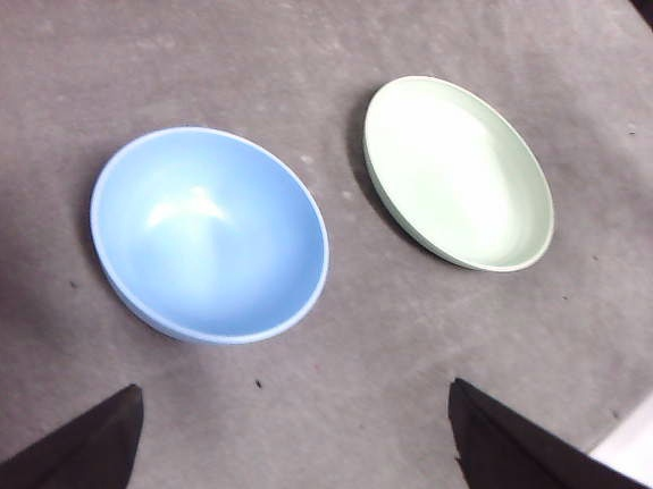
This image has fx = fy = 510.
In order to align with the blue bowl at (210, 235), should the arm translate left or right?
left
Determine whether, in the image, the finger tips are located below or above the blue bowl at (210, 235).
below
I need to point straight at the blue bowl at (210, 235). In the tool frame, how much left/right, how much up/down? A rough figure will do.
59 mm left / 26 mm down
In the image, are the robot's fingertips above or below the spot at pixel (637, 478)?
above
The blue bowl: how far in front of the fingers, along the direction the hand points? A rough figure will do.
~225 mm
